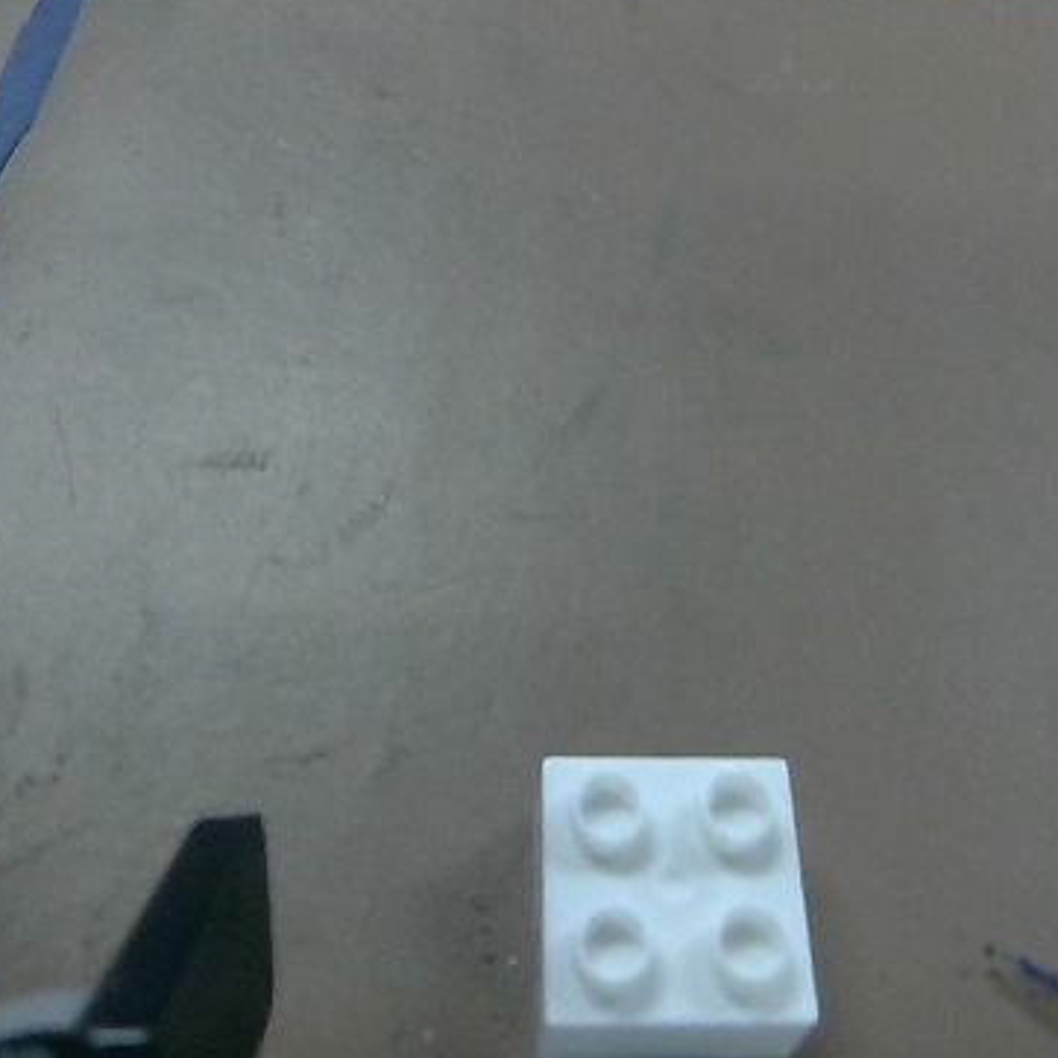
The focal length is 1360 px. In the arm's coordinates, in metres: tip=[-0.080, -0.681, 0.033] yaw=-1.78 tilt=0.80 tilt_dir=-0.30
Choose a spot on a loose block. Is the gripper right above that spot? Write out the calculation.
Loose block: at (681, 889)
Spot straight below the gripper: (669, 867)
Error right in the picture ~ 0.002 m
Error up in the picture ~ -0.003 m
Picture right, in the arm's axes = (cos(yaw), sin(yaw)) = (cos(-1.78), sin(-1.78)) = (-0.208, -0.978)
Picture up, in the arm's axes = (-sin(yaw), cos(yaw)) = (0.978, -0.208)
Move = error right * picture right + error up * picture up = 0.002 * (-0.208, -0.978) + (-0.003) * (0.978, -0.208) = (-0.003, -0.001) m
Goal = tip + move = (-0.080, -0.681) + (-0.003, -0.001) = (-0.083, -0.682) m
Distance to move = sqrt((-0.003)**2 + (-0.001)**2) = 0.003 m
Lined up (within 0.02 m)? 0.003 < 0.02, so yes
